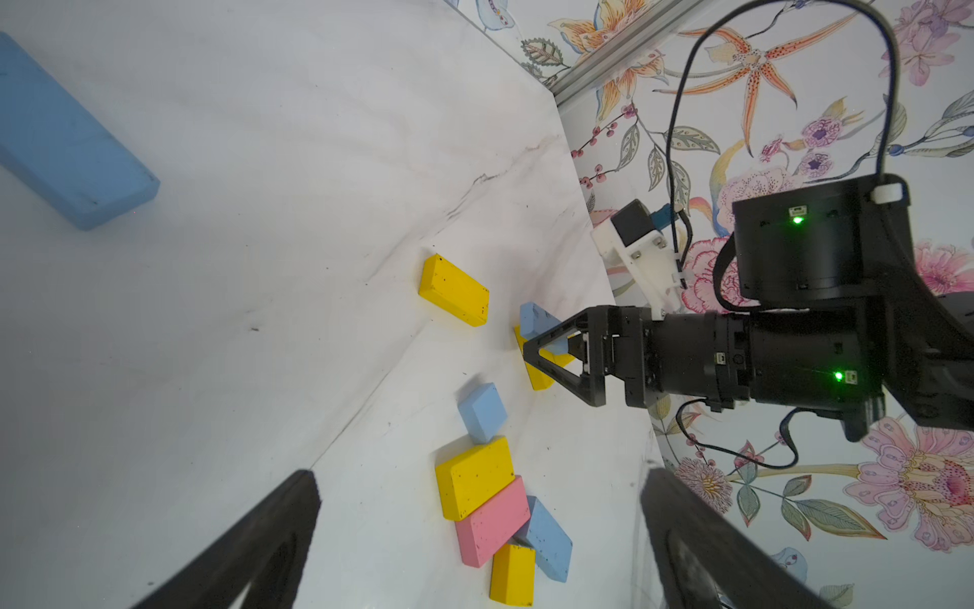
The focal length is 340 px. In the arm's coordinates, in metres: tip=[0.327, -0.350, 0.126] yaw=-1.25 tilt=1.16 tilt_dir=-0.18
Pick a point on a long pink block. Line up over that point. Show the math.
Long pink block: at (495, 521)
Spot straight below the gripper: (305, 487)
Gap right in the picture ≈ 0.123 m
Gap up in the picture ≈ -0.020 m
Picture right, in the arm's axes = (cos(yaw), sin(yaw)) = (cos(-1.25), sin(-1.25)) = (0.315, -0.949)
Picture up, in the arm's axes = (-sin(yaw), cos(yaw)) = (0.949, 0.315)
Move = gap right * picture right + gap up * picture up = 0.123 * (0.315, -0.949) + (-0.020) * (0.949, 0.315) = (0.020, -0.123) m
Target = tip + move = (0.327, -0.350) + (0.020, -0.123) = (0.347, -0.473) m
Distance to move = sqrt(0.020^2 + (-0.123)^2) = 0.125 m
Lined up already (within 0.02 m)? 0.125 >= 0.02, so no
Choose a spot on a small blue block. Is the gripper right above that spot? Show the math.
Small blue block: at (482, 409)
Spot straight below the gripper: (305, 487)
Gap right in the picture ≈ 0.109 m
Gap up in the picture ≈ 0.046 m
Picture right, in the arm's axes = (cos(yaw), sin(yaw)) = (cos(-1.25), sin(-1.25)) = (0.315, -0.949)
Picture up, in the arm's axes = (-sin(yaw), cos(yaw)) = (0.949, 0.315)
Move = gap right * picture right + gap up * picture up = 0.109 * (0.315, -0.949) + 0.046 * (0.949, 0.315) = (0.078, -0.089) m
Target = tip + move = (0.327, -0.350) + (0.078, -0.089) = (0.405, -0.439) m
Distance to move = sqrt(0.078^2 + (-0.089)^2) = 0.118 m
Lined up (within 0.02 m)? 0.118 >= 0.02, so no
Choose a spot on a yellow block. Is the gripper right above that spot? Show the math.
Yellow block: at (448, 286)
Spot straight below the gripper: (305, 487)
Gap right in the picture ≈ 0.069 m
Gap up in the picture ≈ 0.124 m
Picture right, in the arm's axes = (cos(yaw), sin(yaw)) = (cos(-1.25), sin(-1.25)) = (0.315, -0.949)
Picture up, in the arm's axes = (-sin(yaw), cos(yaw)) = (0.949, 0.315)
Move = gap right * picture right + gap up * picture up = 0.069 * (0.315, -0.949) + 0.124 * (0.949, 0.315) = (0.139, -0.026) m
Target = tip + move = (0.327, -0.350) + (0.139, -0.026) = (0.466, -0.376) m
Distance to move = sqrt(0.139^2 + (-0.026)^2) = 0.141 m
Lined up (within 0.02 m)? 0.141 >= 0.02, so no
